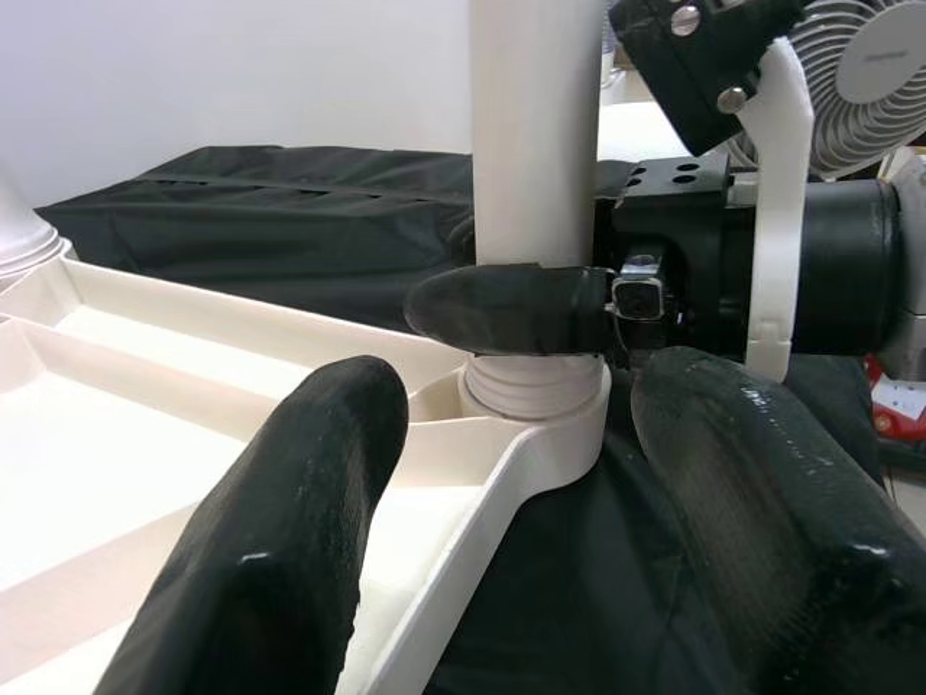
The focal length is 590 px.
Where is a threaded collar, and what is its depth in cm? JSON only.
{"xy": [533, 390], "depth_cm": 18.6}
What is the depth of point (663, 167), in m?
0.17
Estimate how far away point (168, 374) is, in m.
0.25
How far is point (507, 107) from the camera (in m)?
0.16
